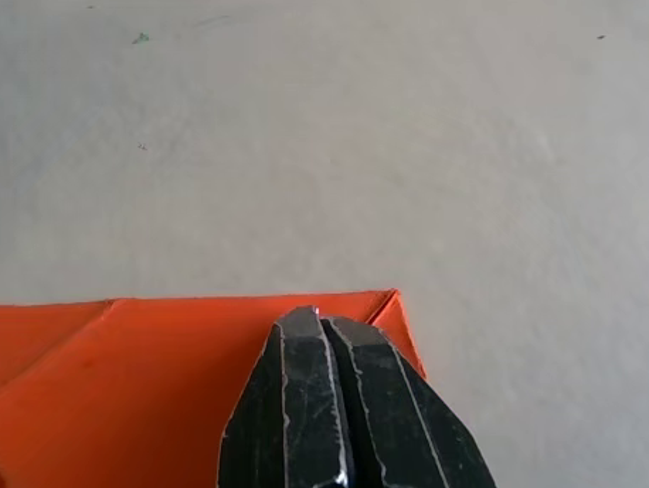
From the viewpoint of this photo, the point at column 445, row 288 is 122mm away.
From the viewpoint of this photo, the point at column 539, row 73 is 166mm away.
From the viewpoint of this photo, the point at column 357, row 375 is 71mm away.
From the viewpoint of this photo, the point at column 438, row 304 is 119mm away.
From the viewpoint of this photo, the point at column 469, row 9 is 181mm away.
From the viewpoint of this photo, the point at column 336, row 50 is 164mm away.
